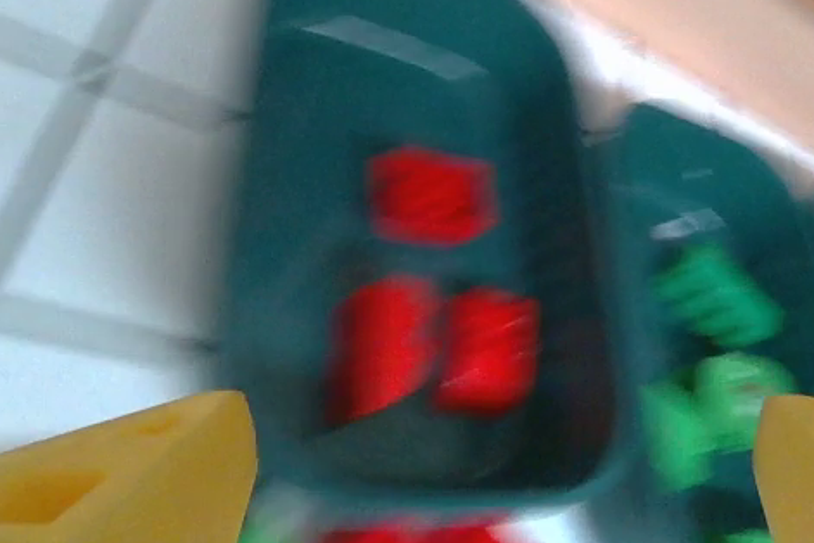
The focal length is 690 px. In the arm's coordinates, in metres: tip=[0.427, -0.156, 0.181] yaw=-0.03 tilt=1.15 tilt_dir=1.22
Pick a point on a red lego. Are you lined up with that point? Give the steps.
Red lego: pixel (431, 196)
Going straight down, the gripper lands at: (183, 538)
Gap right in the image ≈ 0.068 m
Gap up in the image ≈ 0.139 m
Image right, in the arm's axes = (cos(yaw), sin(yaw)) = (cos(-0.03), sin(-0.03)) = (1.000, -0.030)
Image up, in the arm's axes = (-sin(yaw), cos(yaw)) = (0.030, 1.000)
Move = gap right × image right + gap up × image up = 0.068 × (1.000, -0.030) + 0.139 × (0.030, 1.000) = (0.072, 0.137) m
Target = tip + move = (0.427, -0.156) + (0.072, 0.137) = (0.499, -0.019) m
Distance to move = √(0.072² + 0.137²) = 0.155 m
Lined up (within 0.02 m)? 0.155 ≥ 0.02, so no
